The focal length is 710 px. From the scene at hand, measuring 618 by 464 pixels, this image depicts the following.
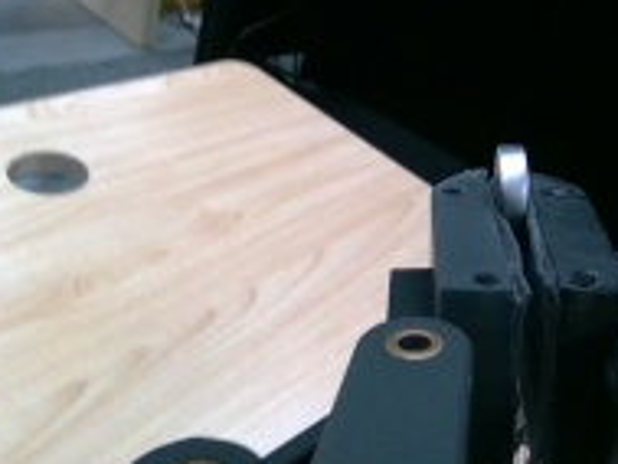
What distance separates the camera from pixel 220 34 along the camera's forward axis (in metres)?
1.639

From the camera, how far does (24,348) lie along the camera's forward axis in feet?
1.319

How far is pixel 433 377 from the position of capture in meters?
0.067

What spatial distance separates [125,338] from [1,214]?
12.6 centimetres

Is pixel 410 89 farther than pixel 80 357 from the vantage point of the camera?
Yes

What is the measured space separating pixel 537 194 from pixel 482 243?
0.022 meters

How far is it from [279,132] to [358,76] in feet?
3.161

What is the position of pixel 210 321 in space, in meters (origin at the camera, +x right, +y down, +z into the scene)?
(-0.055, 0.053, 0.440)

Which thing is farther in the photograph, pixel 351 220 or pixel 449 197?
pixel 351 220

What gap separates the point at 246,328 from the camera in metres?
0.440

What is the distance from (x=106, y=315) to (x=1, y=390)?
6.7 cm

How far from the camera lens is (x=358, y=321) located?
1.517 ft

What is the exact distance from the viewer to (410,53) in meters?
1.424

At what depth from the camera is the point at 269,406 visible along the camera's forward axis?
39.9cm

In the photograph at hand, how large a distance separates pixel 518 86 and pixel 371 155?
75.7 cm

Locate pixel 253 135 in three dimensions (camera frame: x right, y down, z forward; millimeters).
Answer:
(-44, -81, 610)

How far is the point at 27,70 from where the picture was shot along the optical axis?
187.8 cm

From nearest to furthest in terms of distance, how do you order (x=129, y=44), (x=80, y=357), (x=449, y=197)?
1. (x=449, y=197)
2. (x=80, y=357)
3. (x=129, y=44)

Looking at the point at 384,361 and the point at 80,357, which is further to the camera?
the point at 80,357

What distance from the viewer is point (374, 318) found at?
0.467m

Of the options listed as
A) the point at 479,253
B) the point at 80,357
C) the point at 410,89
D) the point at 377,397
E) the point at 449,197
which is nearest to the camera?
the point at 377,397

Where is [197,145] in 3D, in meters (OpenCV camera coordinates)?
(-0.084, -0.069, 0.581)
